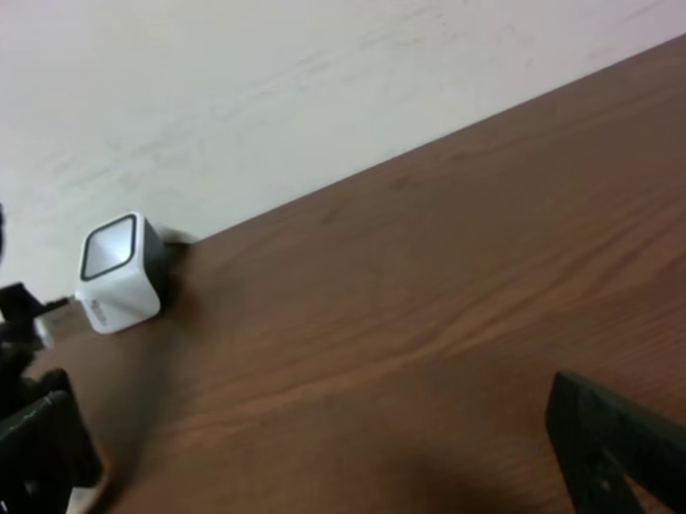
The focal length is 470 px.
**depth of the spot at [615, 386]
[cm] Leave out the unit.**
25.6

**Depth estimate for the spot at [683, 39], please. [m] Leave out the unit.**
0.563

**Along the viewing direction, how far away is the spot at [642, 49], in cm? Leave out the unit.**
57.6

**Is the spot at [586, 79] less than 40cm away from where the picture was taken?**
No

